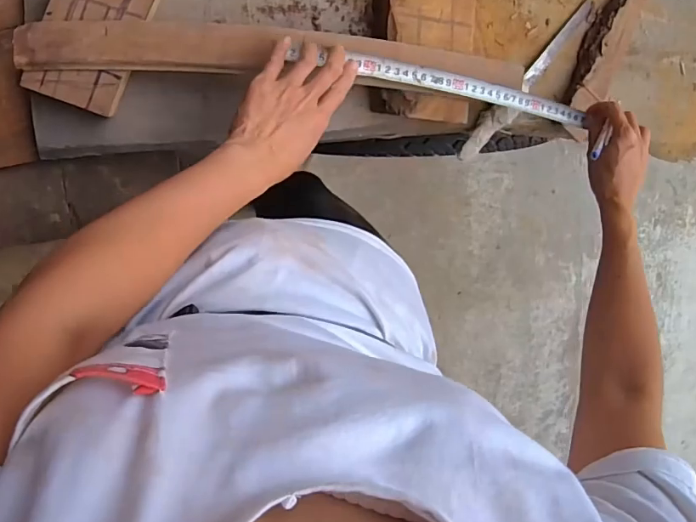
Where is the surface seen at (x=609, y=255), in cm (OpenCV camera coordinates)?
(25.2, -0.3, 45.6)

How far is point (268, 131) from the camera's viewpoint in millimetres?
422

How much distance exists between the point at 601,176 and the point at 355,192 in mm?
792

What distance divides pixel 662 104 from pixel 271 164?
64.8 cm

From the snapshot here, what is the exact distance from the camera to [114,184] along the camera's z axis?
57.7 cm

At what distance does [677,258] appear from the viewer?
1.52 m

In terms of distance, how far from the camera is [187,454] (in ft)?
0.56

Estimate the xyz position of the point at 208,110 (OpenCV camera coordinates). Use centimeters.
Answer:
(-15.5, -17.2, 56.4)

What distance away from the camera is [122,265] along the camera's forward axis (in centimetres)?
28.8

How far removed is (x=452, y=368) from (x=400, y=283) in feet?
3.62

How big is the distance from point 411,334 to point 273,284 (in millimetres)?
116

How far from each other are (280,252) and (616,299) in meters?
0.29

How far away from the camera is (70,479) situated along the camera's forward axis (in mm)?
147

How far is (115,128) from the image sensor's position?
52.8 cm

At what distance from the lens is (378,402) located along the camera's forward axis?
0.638 feet

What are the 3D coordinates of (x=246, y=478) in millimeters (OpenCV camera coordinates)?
(-33, 76, 169)

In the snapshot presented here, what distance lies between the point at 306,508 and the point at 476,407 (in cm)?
7.8

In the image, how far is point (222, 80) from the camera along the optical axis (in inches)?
22.18
